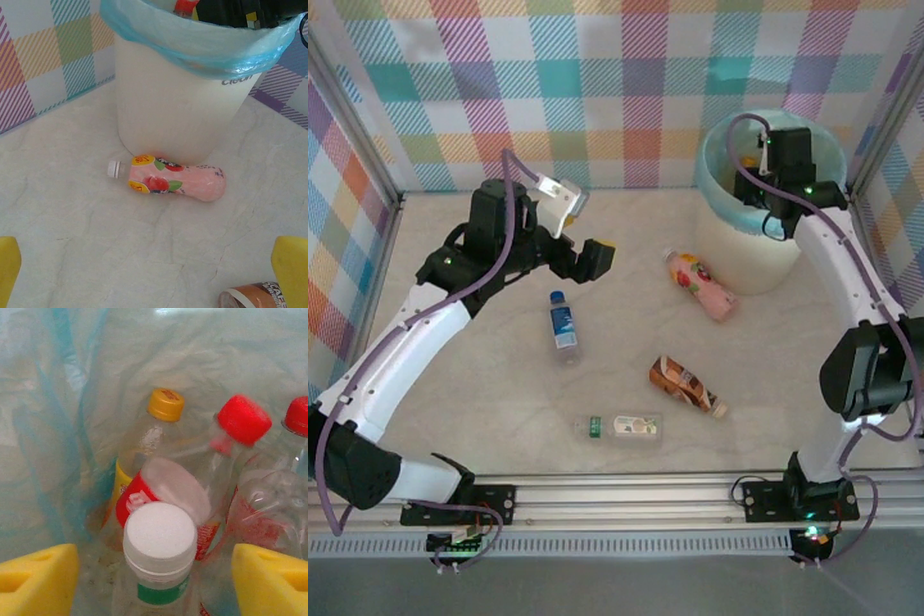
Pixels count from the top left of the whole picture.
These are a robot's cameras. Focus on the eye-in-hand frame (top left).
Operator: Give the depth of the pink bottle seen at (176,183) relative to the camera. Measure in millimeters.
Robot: around 435 mm
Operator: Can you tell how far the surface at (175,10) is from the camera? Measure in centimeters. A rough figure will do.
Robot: around 47 cm
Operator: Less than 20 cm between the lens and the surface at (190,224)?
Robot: nope
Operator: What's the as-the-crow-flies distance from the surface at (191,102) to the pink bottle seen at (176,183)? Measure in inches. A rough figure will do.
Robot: around 6 in
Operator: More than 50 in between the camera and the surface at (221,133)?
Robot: nope
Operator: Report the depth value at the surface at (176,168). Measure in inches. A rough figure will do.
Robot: around 17 in
